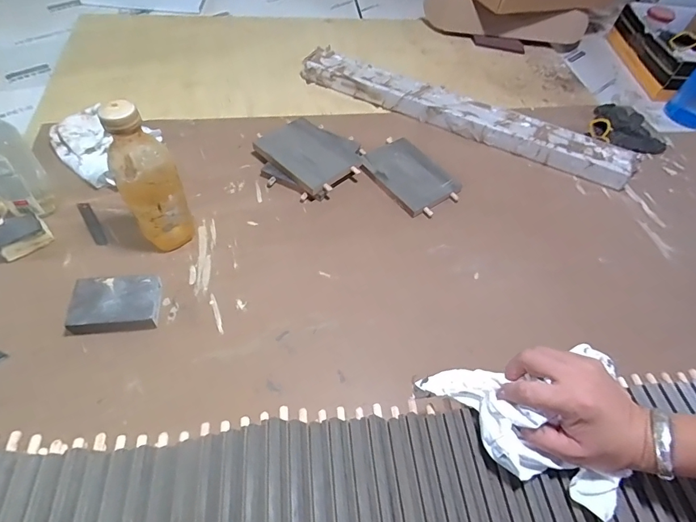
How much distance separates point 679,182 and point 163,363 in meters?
1.01

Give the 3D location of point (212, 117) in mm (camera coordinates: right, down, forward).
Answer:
(-266, -281, 801)

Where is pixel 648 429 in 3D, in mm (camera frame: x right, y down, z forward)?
(253, 142, 346)

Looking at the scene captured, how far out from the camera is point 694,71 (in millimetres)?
1017

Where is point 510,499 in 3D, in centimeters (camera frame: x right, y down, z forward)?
(13.9, 20.4, 35.1)

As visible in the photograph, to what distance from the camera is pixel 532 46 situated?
1.12 meters

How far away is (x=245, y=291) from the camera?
0.56m

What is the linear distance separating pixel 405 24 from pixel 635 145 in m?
0.63

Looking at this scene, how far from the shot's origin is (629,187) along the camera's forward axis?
79.4 centimetres

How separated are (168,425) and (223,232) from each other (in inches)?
11.27

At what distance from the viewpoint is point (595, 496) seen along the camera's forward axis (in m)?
0.35

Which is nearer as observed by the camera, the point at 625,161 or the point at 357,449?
the point at 357,449

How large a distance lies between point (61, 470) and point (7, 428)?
0.493 feet

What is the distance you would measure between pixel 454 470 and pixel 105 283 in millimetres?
465

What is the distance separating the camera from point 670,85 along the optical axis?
3.503 ft

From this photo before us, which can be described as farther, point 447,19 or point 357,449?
point 447,19

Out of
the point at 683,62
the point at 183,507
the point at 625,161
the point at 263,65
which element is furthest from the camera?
the point at 683,62

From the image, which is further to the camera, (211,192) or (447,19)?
(447,19)

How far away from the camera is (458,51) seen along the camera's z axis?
1.01 m

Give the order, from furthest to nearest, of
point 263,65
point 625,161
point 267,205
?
point 263,65, point 625,161, point 267,205

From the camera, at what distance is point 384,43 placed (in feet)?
3.32

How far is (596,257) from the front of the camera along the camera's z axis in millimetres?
682

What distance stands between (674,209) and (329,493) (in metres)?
0.81
